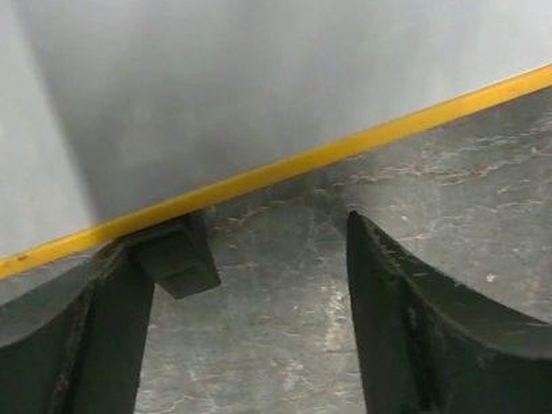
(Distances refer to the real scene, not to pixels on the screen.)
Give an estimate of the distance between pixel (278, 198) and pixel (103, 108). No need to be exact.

5 cm

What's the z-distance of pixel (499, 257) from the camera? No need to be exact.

16 cm

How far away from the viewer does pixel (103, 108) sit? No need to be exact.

14 cm

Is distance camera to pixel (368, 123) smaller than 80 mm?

no

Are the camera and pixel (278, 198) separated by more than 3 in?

yes

